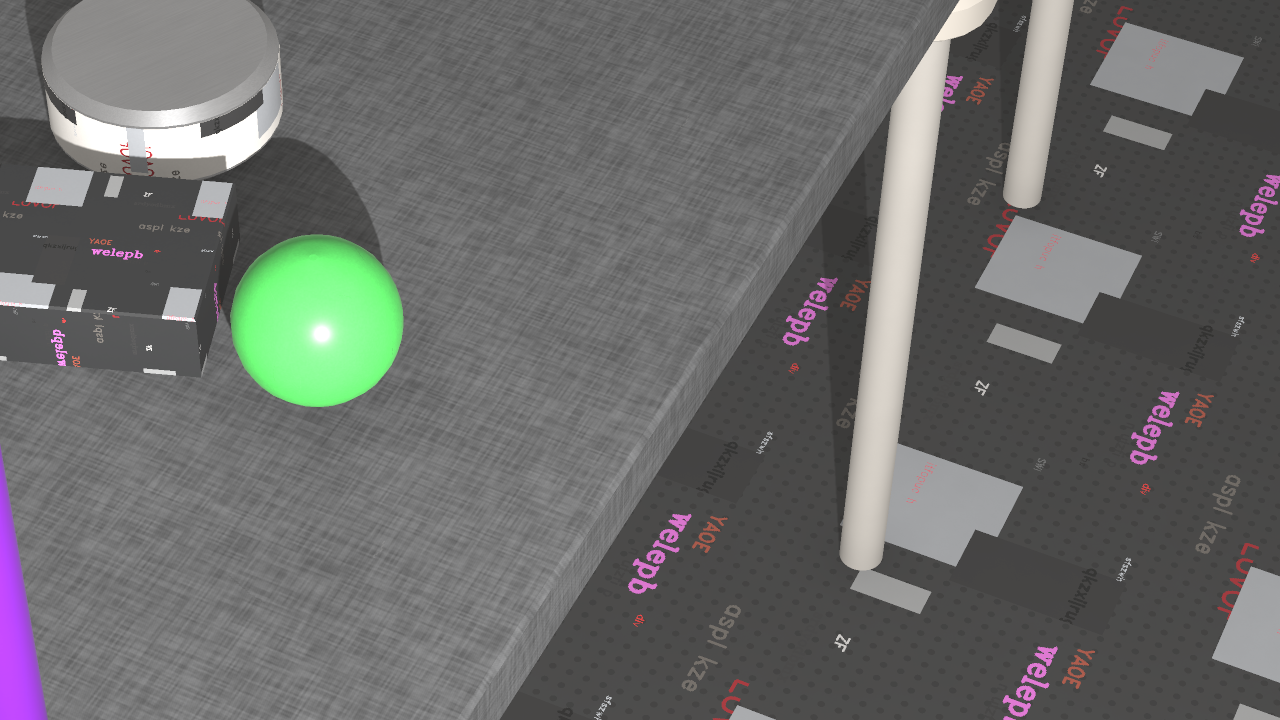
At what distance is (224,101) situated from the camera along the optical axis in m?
1.06

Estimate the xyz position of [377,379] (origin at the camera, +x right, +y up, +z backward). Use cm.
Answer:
(-8.6, -0.6, -98.0)

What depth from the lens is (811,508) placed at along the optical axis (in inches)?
77.28

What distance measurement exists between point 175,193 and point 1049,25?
113.7cm

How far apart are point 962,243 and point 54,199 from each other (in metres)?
1.21

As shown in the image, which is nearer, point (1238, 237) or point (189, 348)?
point (189, 348)

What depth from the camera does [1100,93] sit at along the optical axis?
7.471ft

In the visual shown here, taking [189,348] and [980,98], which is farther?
[980,98]

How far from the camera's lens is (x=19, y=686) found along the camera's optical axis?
0.86 metres

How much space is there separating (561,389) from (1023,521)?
99.9 cm

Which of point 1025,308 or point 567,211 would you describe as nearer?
point 567,211

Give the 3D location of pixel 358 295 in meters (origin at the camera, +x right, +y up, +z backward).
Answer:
(-0.091, 0.021, -0.963)

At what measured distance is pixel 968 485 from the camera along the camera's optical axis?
6.502 ft

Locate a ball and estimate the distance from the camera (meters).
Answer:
(316, 320), 0.957 meters

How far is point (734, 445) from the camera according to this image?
2001mm

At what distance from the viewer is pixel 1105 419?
6.658 ft

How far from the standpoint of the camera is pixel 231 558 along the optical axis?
0.95m

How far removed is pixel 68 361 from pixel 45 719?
0.533ft
